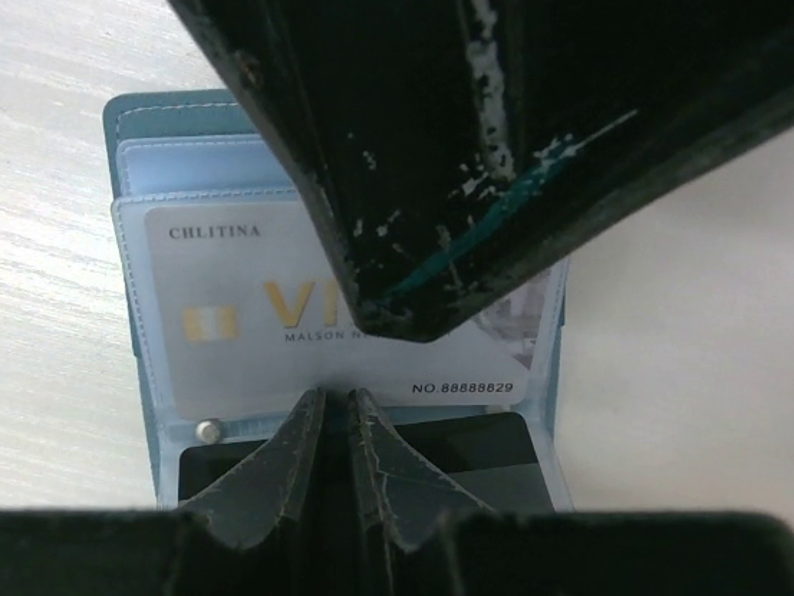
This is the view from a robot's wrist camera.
Question: How far do I shift left or right to line up with the pale VIP card?
Answer: Left: 0.016 m

